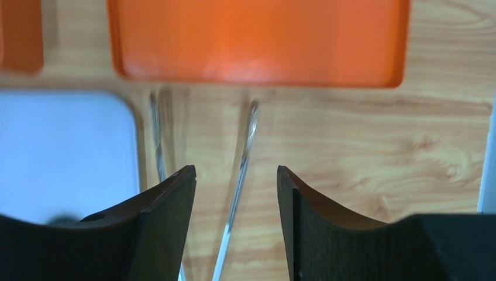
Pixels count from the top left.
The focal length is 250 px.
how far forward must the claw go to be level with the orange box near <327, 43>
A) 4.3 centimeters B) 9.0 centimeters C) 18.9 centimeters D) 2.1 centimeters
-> C
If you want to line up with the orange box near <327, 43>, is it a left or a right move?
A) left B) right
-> B
